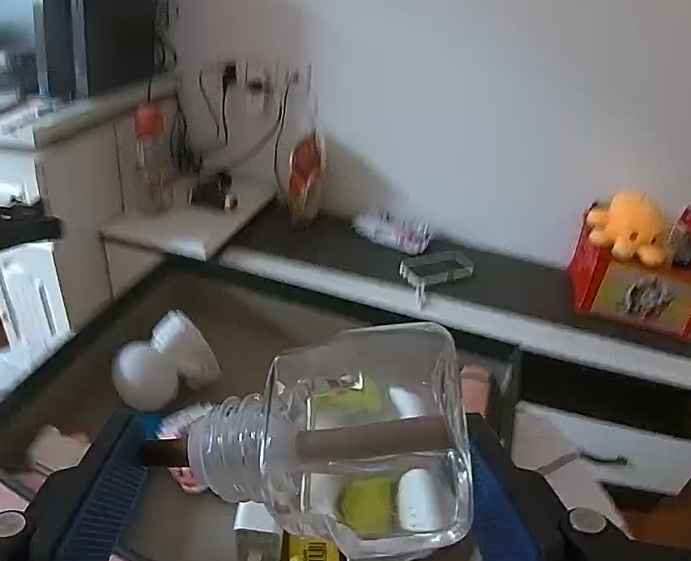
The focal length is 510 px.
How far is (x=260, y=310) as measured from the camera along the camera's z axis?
15.43 inches

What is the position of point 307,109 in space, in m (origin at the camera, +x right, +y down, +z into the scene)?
(-0.089, -0.423, 1.225)

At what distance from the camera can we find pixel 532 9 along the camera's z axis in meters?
0.977

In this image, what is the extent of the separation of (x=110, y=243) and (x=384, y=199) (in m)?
0.679

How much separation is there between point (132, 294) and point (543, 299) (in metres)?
0.954

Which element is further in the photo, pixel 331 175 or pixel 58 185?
pixel 331 175

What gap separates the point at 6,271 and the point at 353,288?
2.685 ft

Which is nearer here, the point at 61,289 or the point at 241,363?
the point at 241,363

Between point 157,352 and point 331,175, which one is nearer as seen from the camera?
point 157,352

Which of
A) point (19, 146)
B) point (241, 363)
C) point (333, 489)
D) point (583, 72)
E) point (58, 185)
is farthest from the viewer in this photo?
point (583, 72)

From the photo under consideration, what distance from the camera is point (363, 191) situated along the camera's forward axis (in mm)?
1292

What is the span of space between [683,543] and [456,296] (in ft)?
2.915

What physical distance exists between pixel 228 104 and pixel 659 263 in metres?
1.102

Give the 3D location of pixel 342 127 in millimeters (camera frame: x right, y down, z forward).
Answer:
(-2, -373, 1225)

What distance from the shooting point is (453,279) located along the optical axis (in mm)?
1115

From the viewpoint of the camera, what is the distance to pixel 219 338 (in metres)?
0.388

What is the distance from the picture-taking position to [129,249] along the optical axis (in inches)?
43.14

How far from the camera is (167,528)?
9.64 inches

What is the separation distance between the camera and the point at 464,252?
1233mm

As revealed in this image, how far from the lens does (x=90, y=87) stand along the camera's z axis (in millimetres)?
985

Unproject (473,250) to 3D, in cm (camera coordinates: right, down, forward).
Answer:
(31.9, -7.4, 124.9)

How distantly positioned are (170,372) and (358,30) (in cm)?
103.1

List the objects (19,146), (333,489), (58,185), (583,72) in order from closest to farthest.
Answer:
(333,489), (19,146), (58,185), (583,72)
